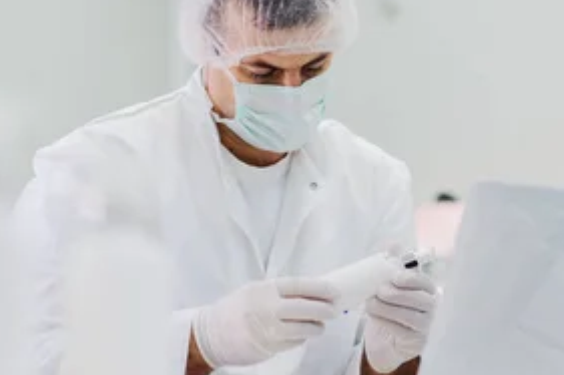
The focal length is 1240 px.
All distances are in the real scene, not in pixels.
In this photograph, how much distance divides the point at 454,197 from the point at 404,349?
213cm

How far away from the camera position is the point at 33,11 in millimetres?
3719

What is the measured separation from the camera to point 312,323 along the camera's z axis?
133cm

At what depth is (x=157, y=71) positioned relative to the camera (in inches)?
168

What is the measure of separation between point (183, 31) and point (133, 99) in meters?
2.16

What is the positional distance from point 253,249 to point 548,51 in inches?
83.1

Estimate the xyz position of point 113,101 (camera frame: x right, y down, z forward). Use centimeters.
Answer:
(-54, -28, 403)

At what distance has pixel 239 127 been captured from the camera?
6.06 ft

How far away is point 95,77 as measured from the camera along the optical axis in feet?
13.0

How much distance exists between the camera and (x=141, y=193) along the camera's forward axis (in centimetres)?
62

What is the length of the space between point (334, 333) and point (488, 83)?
83.8 inches

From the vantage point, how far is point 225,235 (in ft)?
5.99

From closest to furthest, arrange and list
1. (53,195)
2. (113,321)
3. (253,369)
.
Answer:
(113,321) < (53,195) < (253,369)

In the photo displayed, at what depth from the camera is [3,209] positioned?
53cm

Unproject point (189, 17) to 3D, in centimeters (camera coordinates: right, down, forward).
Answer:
(-15, -27, 196)

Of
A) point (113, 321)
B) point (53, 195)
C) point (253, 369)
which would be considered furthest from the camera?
point (253, 369)

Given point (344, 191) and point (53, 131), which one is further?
point (53, 131)

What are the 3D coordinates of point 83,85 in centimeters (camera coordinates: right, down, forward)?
(-62, -32, 390)

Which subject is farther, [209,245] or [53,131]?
[53,131]

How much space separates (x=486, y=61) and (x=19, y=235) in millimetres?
3375

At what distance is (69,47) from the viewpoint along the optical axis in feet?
12.6

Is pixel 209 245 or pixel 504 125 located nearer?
pixel 209 245

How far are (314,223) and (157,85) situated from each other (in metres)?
2.45
